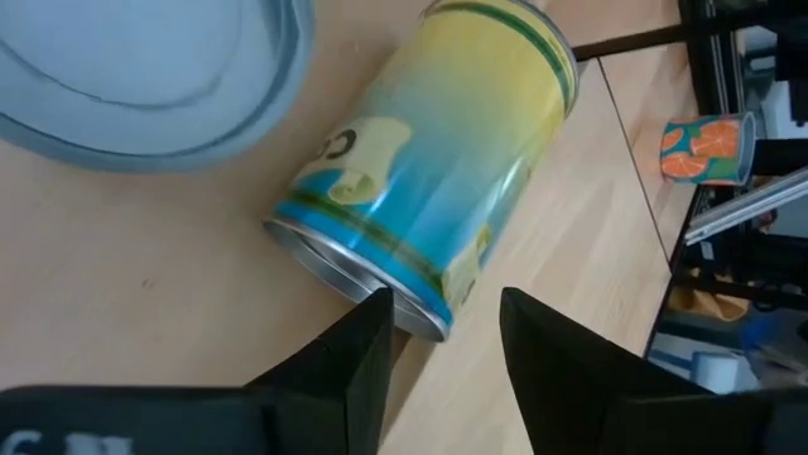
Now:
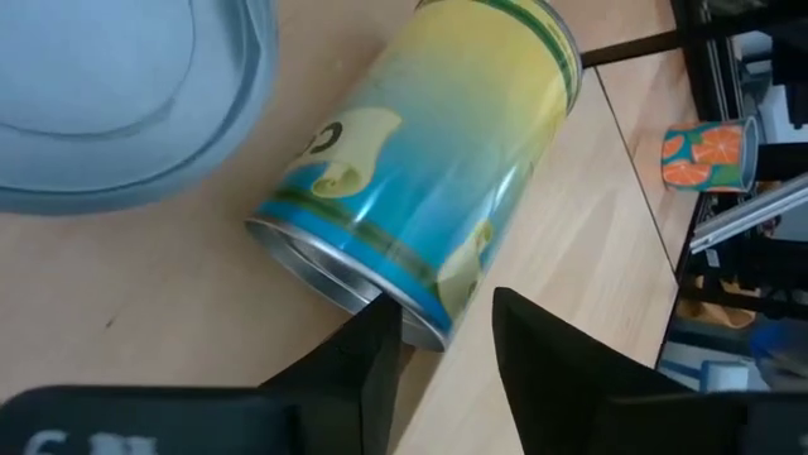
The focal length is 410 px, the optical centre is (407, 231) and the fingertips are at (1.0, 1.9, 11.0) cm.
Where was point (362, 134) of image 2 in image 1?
[375, 143]
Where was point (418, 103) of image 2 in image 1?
[427, 112]
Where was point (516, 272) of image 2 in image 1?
[511, 261]
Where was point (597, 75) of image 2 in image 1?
[600, 67]
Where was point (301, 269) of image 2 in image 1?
[312, 263]
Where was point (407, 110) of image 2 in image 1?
[416, 120]
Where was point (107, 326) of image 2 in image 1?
[144, 285]
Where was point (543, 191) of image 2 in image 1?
[542, 182]
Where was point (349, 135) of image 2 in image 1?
[362, 144]
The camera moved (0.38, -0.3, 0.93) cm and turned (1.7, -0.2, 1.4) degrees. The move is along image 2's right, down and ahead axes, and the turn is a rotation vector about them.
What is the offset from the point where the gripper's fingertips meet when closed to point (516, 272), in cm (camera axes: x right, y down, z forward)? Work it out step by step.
Match in image 1: (511, 261)
Lens distortion: small
Corrected for the turn = (511, 261) rotated by (-1.7, 0.2, -1.4) degrees = (514, 271)
Parallax in x = 514 - 516 = -2 px, too small to triangulate
Depth ≈ 15.4 cm
Right of the camera = (x - centre x) · depth / focal length = (516 - 407) · 15.4 / 410 = 4.1 cm
Down from the camera = (y - centre y) · depth / focal length = (272 - 231) · 15.4 / 410 = 1.5 cm
Offset = (right, down, depth) - fingertips = (4.1, 1.5, 15.4) - (1.0, 1.9, 11.0) = (3.1, -0.4, 4.4) cm
Between the fingers? no
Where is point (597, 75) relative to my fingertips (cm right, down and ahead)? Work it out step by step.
Match in image 1: (600, 67)
Lens distortion: small
Corrected for the turn = (600, 67) rotated by (-1.7, 0.2, -1.4) degrees = (596, 76)
Parallax in x = 596 - 597 = -1 px, too small to triangulate
Depth ≈ 18.5 cm
Right of the camera = (x - centre x) · depth / focal length = (597 - 407) · 18.5 / 410 = 8.6 cm
Down from the camera = (y - centre y) · depth / focal length = (75 - 231) · 18.5 / 410 = -7.0 cm
Offset = (right, down, depth) - fingertips = (8.6, -7.0, 18.5) - (1.0, 1.9, 11.0) = (7.6, -8.9, 7.5) cm
Between the fingers? no
